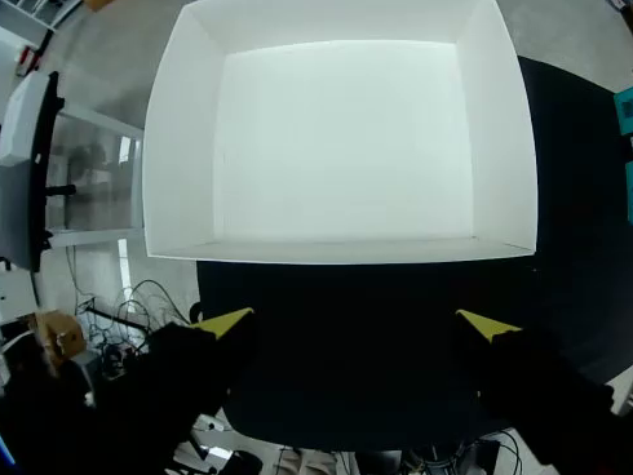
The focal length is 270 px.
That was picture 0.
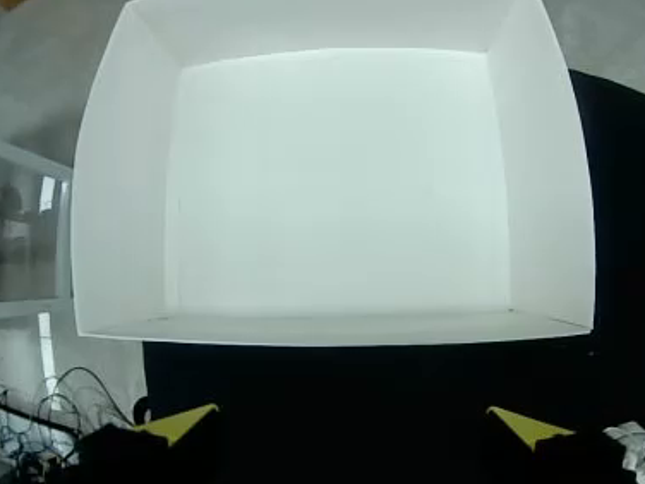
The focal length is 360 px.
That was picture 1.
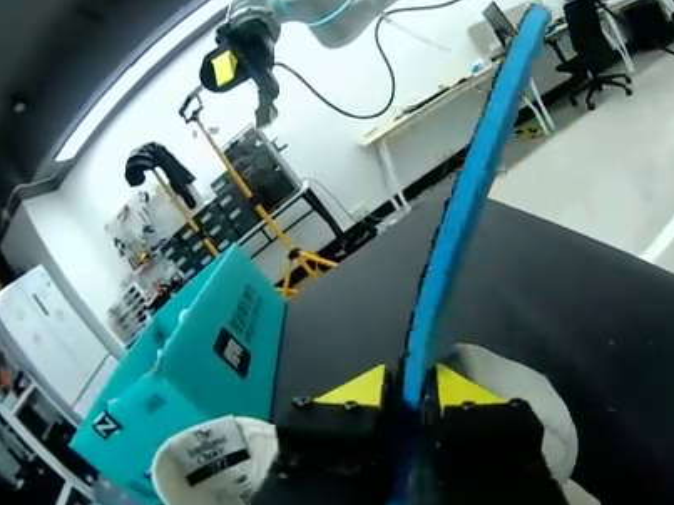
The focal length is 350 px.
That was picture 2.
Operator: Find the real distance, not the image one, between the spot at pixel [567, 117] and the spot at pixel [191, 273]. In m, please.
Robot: 3.563
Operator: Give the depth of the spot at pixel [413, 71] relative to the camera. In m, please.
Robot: 2.835
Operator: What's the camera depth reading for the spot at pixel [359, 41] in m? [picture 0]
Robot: 0.320
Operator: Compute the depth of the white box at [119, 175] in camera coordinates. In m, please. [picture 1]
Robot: 0.288
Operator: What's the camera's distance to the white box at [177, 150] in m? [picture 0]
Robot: 0.283
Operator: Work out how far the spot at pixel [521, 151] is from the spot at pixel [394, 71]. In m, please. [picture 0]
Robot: 0.215
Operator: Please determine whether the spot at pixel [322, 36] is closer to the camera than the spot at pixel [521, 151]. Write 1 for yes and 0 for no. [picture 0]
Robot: 0
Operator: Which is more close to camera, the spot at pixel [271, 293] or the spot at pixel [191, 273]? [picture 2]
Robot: spot at pixel [271, 293]
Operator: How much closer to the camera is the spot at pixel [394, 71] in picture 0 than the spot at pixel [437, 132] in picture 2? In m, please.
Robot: 2.716
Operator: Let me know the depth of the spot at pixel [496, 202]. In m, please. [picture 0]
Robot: 0.259
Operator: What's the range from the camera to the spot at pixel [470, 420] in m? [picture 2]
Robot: 0.075
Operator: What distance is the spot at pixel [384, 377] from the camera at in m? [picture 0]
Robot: 0.363
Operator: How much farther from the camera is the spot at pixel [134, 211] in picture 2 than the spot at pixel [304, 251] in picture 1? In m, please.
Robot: 2.777
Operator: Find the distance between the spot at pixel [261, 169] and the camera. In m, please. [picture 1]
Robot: 0.366
